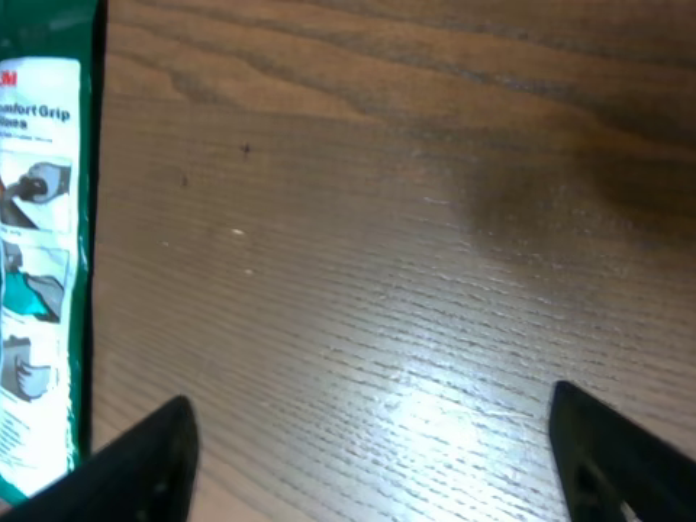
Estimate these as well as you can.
Distance from camera: which is greater, pixel (451, 486) or pixel (302, 382)?
Answer: Pixel (302, 382) is the farther one.
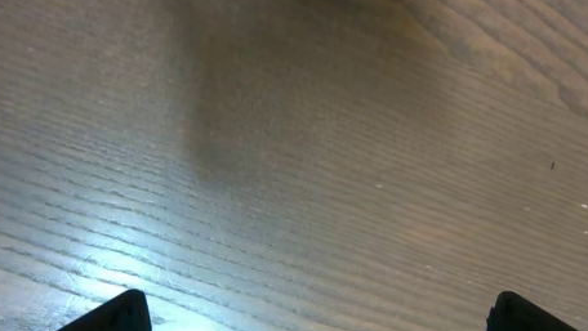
Distance from camera: which is greater, pixel (444, 12) or pixel (21, 50)?
Answer: Pixel (444, 12) is the farther one.
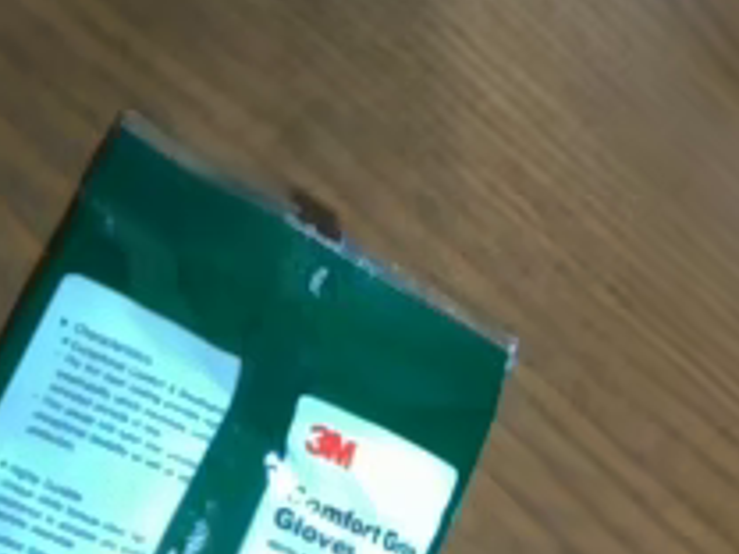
Distance from camera: which is greater, pixel (406, 97) or pixel (37, 513)?
Answer: Pixel (406, 97) is the farther one.
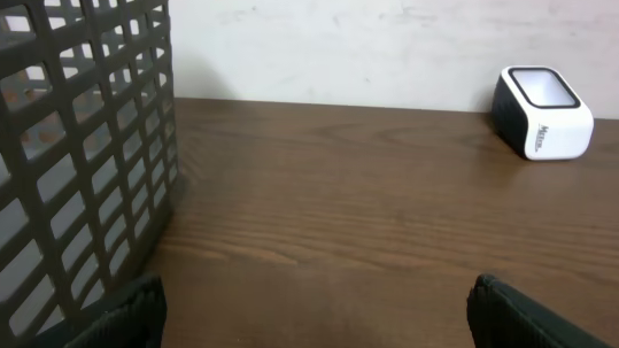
Distance from camera: which is greater, pixel (517, 304) or pixel (358, 164)?
Answer: Pixel (358, 164) is the farther one.
